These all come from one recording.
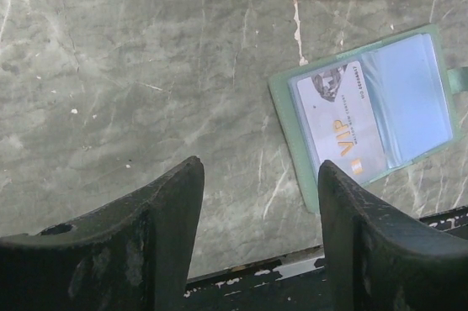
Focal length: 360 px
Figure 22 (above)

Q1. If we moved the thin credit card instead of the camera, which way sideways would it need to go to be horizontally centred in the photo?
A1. Left

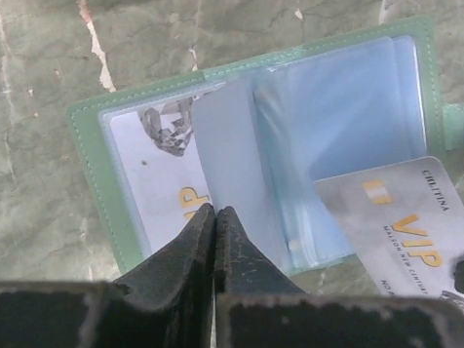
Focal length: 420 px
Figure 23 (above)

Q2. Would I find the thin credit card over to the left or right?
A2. Right

